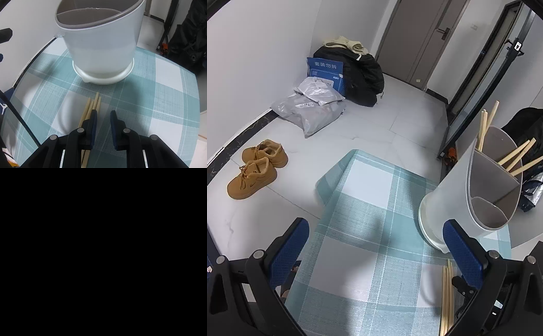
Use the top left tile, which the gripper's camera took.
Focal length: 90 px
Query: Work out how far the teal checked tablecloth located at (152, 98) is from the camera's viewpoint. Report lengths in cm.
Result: In camera coordinates, the teal checked tablecloth located at (152, 98) has a depth of 13.7 cm.
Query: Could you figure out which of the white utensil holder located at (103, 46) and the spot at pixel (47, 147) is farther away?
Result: In this photo, of the white utensil holder located at (103, 46) and the spot at pixel (47, 147), the more distant one is the white utensil holder located at (103, 46).
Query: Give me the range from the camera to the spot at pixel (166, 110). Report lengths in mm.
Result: The z-distance from the camera to the spot at pixel (166, 110) is 123 mm.
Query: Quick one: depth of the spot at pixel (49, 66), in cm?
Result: In camera coordinates, the spot at pixel (49, 66) has a depth of 17.9 cm.
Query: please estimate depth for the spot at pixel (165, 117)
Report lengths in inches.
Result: The spot at pixel (165, 117) lies at roughly 4.6 in from the camera.
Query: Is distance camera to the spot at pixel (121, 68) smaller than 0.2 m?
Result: Yes
